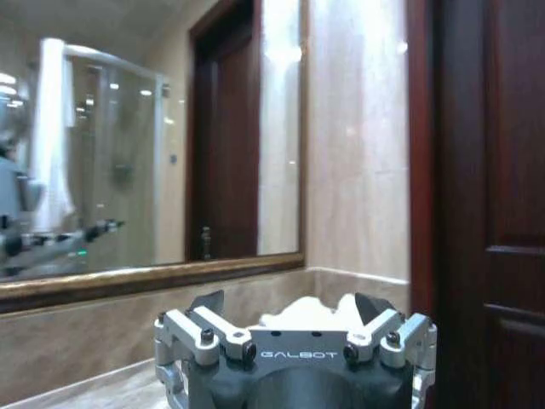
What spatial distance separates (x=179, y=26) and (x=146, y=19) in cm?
58.1

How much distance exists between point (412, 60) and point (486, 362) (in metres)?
0.73

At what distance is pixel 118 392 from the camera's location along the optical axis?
1.769 ft

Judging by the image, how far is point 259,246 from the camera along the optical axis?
130.1 cm

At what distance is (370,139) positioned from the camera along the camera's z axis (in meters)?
1.00

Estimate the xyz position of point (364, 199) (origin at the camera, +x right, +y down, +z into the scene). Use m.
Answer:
(0.307, -0.021, 1.008)

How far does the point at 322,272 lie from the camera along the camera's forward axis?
1089 millimetres

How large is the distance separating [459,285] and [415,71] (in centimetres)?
53.2

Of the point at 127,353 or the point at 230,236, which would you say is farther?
the point at 230,236

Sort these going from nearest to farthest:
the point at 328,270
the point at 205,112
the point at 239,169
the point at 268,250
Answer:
the point at 328,270
the point at 268,250
the point at 239,169
the point at 205,112

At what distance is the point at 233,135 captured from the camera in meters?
1.65

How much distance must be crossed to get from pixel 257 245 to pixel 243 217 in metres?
0.23

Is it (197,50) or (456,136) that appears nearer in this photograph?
(456,136)

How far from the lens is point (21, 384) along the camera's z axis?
0.50m

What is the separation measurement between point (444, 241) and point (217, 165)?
1.29 meters

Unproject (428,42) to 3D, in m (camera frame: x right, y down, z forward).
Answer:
(0.476, -0.396, 0.884)

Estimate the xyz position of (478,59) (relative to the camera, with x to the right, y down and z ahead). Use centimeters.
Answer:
(62.6, -35.1, 87.5)

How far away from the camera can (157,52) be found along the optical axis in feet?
7.37

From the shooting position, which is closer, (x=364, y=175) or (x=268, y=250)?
(x=364, y=175)

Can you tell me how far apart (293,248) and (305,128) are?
38.6 cm

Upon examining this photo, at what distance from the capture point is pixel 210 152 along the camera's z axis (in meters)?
1.82

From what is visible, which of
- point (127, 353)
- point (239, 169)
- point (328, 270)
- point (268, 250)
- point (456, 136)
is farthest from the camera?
point (239, 169)

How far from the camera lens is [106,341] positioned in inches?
23.72
